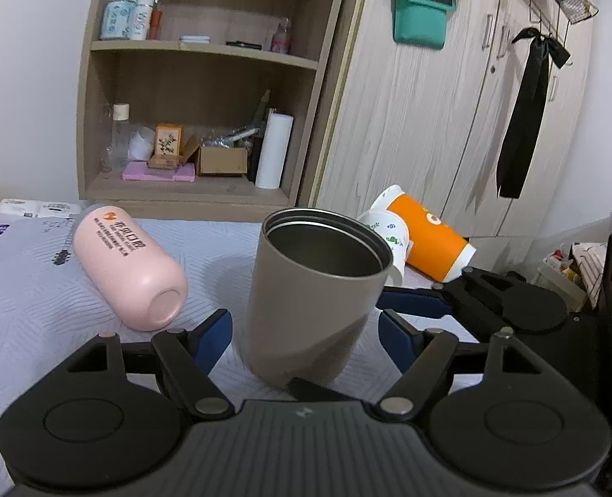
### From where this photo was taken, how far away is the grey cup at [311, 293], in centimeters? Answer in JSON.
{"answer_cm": 15.0}

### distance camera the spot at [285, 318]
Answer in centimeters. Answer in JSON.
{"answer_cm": 16.2}

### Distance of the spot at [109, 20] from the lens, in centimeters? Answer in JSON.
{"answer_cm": 38.5}

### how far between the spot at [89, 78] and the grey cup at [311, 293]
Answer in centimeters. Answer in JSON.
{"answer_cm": 61.7}

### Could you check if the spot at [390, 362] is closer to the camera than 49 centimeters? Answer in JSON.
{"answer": true}

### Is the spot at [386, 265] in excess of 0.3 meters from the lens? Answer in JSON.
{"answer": false}

